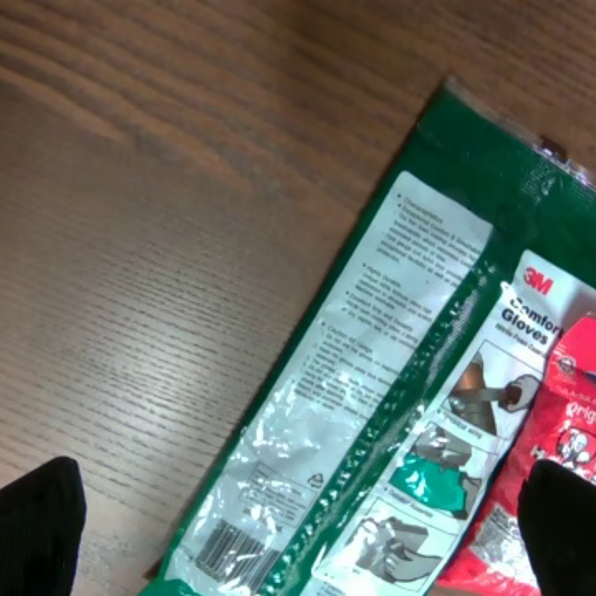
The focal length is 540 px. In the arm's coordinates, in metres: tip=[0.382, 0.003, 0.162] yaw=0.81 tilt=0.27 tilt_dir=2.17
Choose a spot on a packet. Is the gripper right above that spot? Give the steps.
Packet: pixel (490, 250)
Where the gripper would land: (276, 301)
Gap right in the image: about 0.100 m
Gap up in the image: about 0.026 m
Image right, in the arm's axes = (cos(yaw), sin(yaw)) = (cos(0.81), sin(0.81)) = (0.689, 0.724)
Image up, in the arm's axes = (-sin(yaw), cos(yaw)) = (-0.724, 0.689)
Move = gap right * image right + gap up * image up = 0.100 * (0.689, 0.724) + 0.026 * (-0.724, 0.689) = (0.050, 0.090) m
Target = tip + move = (0.382, 0.003) + (0.050, 0.090) = (0.432, 0.093) m
Length of the move = sqrt(0.050^2 + 0.090^2) = 0.103 m
Lined up (within 0.02 m)? 0.103 >= 0.02, so no
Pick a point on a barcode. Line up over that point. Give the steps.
Barcode: pixel (234, 560)
Where the gripper would land: (276, 301)
Gap right in the image: about -0.022 m
Gap up in the image: about -0.137 m
Image right, in the arm's axes = (cos(yaw), sin(yaw)) = (cos(0.81), sin(0.81)) = (0.689, 0.724)
Image up, in the arm's axes = (-sin(yaw), cos(yaw)) = (-0.724, 0.689)
Move = gap right * image right + gap up * image up = -0.022 * (0.689, 0.724) + (-0.137) * (-0.724, 0.689) = (0.084, -0.110) m
Target = tip + move = (0.382, 0.003) + (0.084, -0.110) = (0.466, -0.107) m
Length of the move = sqrt(0.084^2 + (-0.110)^2) = 0.138 m
Already lined up (within 0.02 m)? 0.138 >= 0.02, so no
